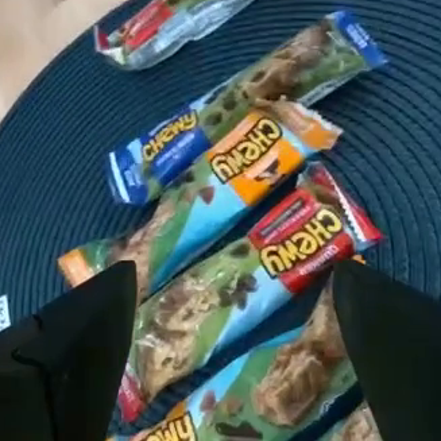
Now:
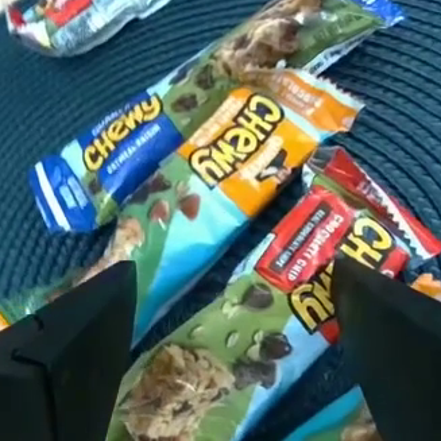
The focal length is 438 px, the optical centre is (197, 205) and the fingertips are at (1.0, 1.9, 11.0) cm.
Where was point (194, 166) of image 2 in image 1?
[213, 167]
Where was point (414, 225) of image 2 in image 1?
[361, 219]
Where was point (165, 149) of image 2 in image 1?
[197, 151]
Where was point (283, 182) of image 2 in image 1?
[276, 183]
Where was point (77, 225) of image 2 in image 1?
[135, 199]
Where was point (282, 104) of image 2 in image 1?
[282, 126]
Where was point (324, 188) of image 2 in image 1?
[303, 188]
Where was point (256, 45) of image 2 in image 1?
[269, 79]
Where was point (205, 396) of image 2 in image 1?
[201, 308]
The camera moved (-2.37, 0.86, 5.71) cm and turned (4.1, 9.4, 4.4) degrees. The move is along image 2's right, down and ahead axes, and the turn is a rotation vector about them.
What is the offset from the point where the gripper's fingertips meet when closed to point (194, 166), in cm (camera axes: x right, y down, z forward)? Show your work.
Match in image 1: (213, 167)
Lens distortion: small
Corrected for the turn = (213, 167) rotated by (-4.1, -9.4, -4.4) degrees = (139, 200)
Parallax in x = 139 - 194 = -55 px
Pixels from centre = 139 - 197 = -58 px
Depth = (focal length * move right - pixels from centre * move ahead) / parallax = (438 * (-2.37) - (-58) * 5.71) / (-55) = (-1038.06 - (-331.18)) / (-55) = -706.88 / (-55) = 12.9 cm
Right of the camera = (x - centre x) * depth / focal length = (194 - 197) * 12.9 / 438 = -0.1 cm
Down from the camera = (y - centre y) * depth / focal length = (166 - 205) * 12.9 / 438 = -1.1 cm
Offset = (right, down, depth) - fingertips = (-0.1, -1.1, 12.9) - (1.0, 1.9, 11.0) = (-1.1, -3.0, 1.9) cm
Between the fingers? no
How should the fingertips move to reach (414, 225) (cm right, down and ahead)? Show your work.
Match in image 1: (361, 219)
Lens distortion: small
Corrected for the turn = (361, 219) rotated by (-4.1, -9.4, -4.4) degrees = (285, 240)
Parallax in x = 285 - 414 = -129 px
Pixels from centre = 285 - 197 = 88 px
Depth = (focal length * move right - pixels from centre * move ahead) / parallax = (438 * (-2.37) - 88 * 5.71) / (-129) = (-1038.06 - 502.48) / (-129) = -1540.54 / (-129) = 11.9 cm
Right of the camera = (x - centre x) * depth / focal length = (414 - 197) * 11.9 / 438 = 5.9 cm
Down from the camera = (y - centre y) * depth / focal length = (225 - 205) * 11.9 / 438 = 0.5 cm
Offset = (right, down, depth) - fingertips = (5.9, 0.5, 11.9) - (1.0, 1.9, 11.0) = (4.9, -1.4, 0.9) cm
Between the fingers? maybe
